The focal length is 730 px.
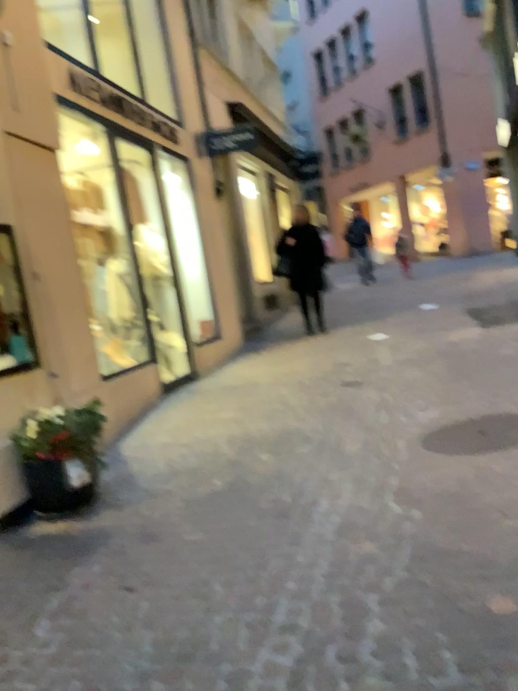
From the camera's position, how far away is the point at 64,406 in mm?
4385

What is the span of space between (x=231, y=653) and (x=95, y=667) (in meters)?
0.47

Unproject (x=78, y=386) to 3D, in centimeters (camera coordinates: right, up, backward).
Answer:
(-122, -27, -491)

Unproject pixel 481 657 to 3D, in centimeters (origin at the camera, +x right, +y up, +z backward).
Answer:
(65, -91, -211)

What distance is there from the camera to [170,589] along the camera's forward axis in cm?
295

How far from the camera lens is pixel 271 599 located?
2733 mm

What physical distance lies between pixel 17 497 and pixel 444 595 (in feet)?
8.37

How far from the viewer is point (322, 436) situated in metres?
4.78

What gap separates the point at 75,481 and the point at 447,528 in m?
2.08

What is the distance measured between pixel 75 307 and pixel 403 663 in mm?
3521

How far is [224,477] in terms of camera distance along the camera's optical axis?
169 inches

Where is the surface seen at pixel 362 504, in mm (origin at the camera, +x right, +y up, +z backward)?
(502, -767, -3494)

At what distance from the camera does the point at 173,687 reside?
229cm

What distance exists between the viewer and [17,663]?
259 centimetres

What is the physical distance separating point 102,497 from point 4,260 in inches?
61.6

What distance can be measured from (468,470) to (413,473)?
282 mm

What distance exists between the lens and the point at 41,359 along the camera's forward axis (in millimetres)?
4651

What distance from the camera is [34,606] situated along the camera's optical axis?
3006 mm
